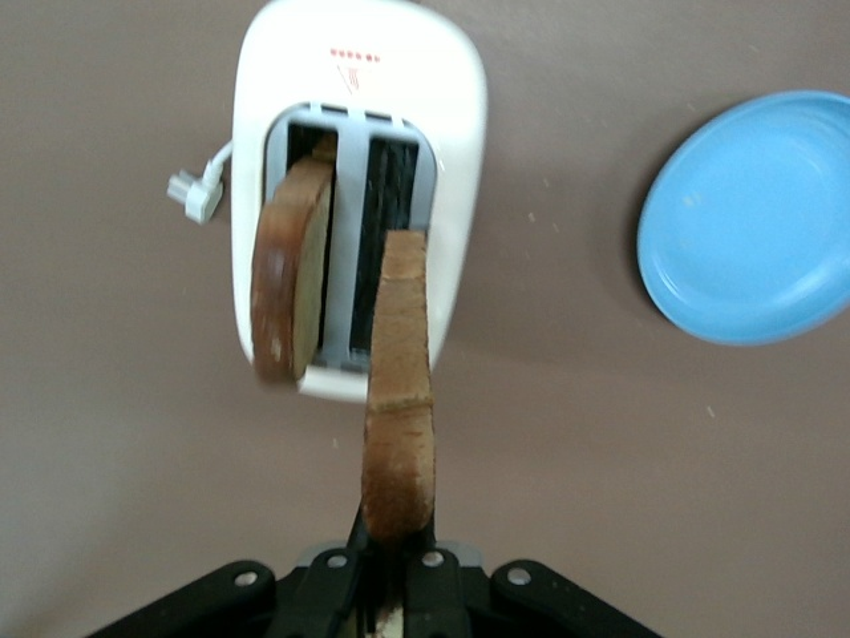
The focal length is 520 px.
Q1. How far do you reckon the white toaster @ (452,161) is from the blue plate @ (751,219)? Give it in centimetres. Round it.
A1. 29 cm

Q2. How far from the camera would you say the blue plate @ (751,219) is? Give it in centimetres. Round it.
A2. 41 cm

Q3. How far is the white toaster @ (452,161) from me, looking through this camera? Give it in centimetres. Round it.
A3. 26 cm

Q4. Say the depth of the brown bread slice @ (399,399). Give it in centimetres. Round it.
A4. 13 cm

